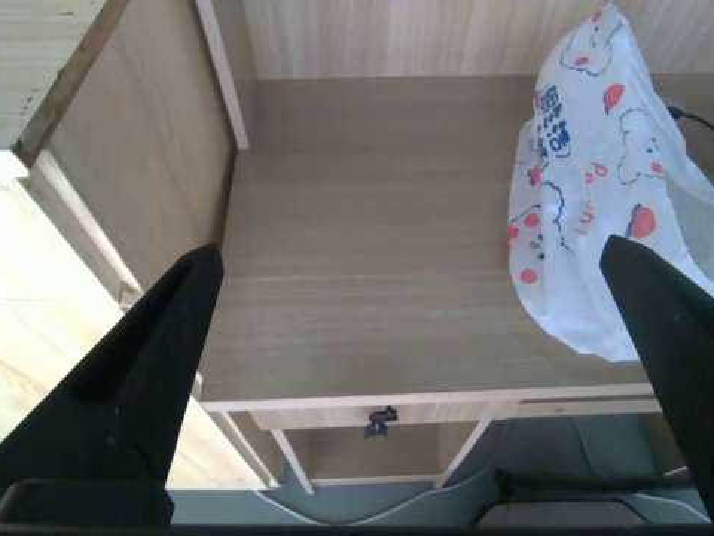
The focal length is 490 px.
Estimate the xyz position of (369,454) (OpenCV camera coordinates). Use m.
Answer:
(0.024, 0.383, 0.999)

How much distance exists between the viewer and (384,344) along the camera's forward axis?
477mm

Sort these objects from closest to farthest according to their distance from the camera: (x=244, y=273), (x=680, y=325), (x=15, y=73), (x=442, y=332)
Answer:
(x=680, y=325) < (x=15, y=73) < (x=442, y=332) < (x=244, y=273)

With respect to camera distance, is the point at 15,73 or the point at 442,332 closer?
the point at 15,73

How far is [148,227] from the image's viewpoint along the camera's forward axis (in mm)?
405

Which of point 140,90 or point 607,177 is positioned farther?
point 607,177

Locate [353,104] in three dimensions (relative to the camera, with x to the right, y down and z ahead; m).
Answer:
(-0.006, -0.222, 0.682)

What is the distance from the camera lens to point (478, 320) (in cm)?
49.3

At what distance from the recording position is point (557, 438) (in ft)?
3.69

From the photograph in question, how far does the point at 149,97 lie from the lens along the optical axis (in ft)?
1.33

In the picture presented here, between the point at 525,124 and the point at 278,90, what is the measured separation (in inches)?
13.30

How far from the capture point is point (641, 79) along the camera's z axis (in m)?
0.48

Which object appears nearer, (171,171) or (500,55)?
(171,171)

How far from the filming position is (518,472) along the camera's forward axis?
108.3 centimetres

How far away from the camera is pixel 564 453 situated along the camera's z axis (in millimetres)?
1105

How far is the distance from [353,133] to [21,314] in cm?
42.3

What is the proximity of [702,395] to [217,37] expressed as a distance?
0.53 metres

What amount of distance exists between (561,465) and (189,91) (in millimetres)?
1061

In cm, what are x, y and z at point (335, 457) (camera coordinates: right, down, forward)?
(-4.6, 38.7, 99.3)

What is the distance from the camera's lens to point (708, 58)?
0.71m

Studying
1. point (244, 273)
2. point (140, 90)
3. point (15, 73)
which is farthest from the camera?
point (244, 273)

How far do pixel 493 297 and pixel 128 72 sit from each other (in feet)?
1.26

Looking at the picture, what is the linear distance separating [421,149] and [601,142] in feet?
0.76
